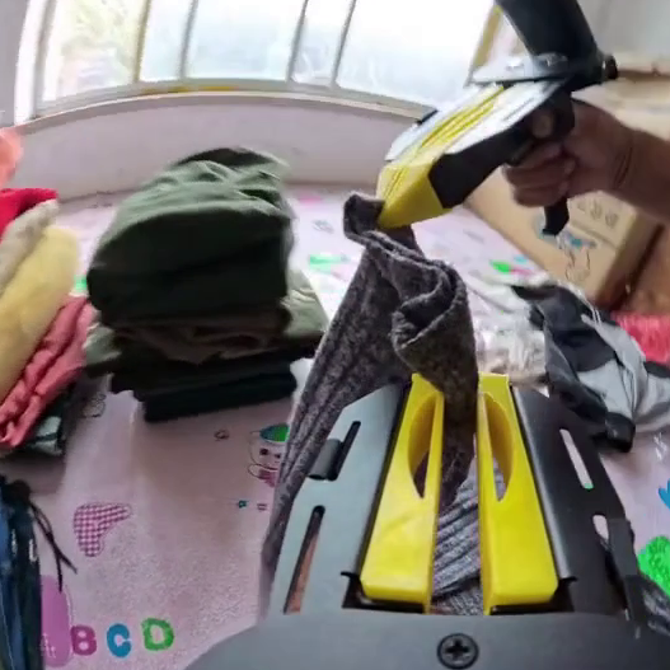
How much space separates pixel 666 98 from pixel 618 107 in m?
0.224

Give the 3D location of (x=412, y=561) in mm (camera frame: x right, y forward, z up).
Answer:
(13, 60, -44)

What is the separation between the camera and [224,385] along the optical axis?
0.628m

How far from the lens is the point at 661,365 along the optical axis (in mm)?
718

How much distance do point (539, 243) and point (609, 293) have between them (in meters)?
0.409

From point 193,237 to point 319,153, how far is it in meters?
1.525

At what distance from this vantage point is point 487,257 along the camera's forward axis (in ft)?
4.607

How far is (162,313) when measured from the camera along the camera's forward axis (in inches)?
18.86

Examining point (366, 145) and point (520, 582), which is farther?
point (366, 145)

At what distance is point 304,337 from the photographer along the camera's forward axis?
604 mm

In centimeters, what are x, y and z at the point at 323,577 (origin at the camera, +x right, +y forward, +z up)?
(-0.5, 6.1, -4.6)

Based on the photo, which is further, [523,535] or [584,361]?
[584,361]

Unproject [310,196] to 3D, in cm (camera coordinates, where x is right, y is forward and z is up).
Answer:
(-14.1, 170.0, 65.7)

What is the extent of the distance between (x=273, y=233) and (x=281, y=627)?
0.468 meters

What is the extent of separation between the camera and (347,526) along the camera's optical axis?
0.070 metres

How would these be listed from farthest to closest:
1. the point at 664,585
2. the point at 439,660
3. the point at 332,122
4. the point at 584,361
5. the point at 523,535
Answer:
1. the point at 332,122
2. the point at 584,361
3. the point at 664,585
4. the point at 523,535
5. the point at 439,660

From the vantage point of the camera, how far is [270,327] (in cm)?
54.8

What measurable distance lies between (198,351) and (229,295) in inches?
4.19

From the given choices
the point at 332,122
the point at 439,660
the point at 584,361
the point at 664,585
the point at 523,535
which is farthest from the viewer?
the point at 332,122

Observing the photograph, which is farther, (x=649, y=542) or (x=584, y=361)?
(x=584, y=361)

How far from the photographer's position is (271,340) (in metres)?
0.574

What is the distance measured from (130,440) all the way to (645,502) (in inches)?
40.04

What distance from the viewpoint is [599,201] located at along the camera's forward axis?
1053mm
